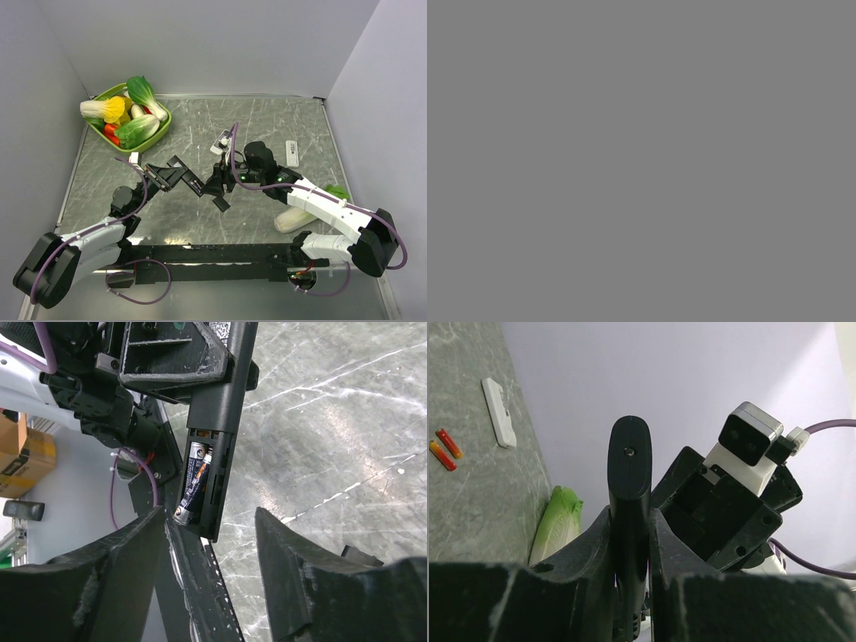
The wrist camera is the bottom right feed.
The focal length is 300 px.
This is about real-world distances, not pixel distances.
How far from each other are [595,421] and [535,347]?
0.835ft

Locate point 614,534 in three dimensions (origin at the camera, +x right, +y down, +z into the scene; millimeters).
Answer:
(-10, 18, 105)

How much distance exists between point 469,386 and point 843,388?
90.7cm

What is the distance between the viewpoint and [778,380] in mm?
802

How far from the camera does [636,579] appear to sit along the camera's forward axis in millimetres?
129

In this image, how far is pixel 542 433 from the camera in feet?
2.647

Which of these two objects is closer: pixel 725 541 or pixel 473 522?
pixel 725 541

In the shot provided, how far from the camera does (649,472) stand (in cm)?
9.6

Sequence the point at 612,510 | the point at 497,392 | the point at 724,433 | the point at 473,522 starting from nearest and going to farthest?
the point at 612,510, the point at 724,433, the point at 473,522, the point at 497,392

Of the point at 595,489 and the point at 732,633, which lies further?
the point at 595,489

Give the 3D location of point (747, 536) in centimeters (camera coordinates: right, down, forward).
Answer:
(8.2, 4.2, 23.2)

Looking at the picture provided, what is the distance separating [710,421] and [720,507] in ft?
1.960

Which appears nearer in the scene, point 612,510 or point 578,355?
point 612,510

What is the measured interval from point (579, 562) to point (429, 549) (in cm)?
31.9

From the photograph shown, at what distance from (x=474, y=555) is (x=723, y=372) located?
0.716 metres

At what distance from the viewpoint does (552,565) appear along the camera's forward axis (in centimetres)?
7.7

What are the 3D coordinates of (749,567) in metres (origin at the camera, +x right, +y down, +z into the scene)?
(0.133, 0.106, 0.367)

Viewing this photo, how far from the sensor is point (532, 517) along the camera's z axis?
1.965 feet

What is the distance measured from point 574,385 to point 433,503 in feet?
1.774

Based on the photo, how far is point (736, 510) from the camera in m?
0.244

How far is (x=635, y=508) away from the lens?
0.094 meters

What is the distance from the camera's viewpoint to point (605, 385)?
800mm

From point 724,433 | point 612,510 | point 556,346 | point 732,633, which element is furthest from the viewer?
point 556,346
